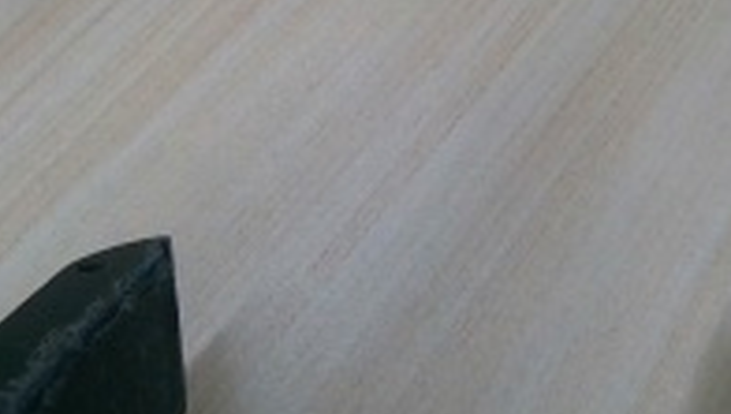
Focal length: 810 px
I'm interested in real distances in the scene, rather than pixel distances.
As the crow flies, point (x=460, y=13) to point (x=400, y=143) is 28 mm.
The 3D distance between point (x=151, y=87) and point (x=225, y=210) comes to 26 mm.
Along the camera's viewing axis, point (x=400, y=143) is 123 mm out.
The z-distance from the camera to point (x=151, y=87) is 131 mm.
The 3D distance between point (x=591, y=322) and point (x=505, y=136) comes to 32 mm.
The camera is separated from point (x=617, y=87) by 126 mm.
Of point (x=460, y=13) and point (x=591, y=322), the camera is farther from point (x=460, y=13).
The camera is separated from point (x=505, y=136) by 123 mm.
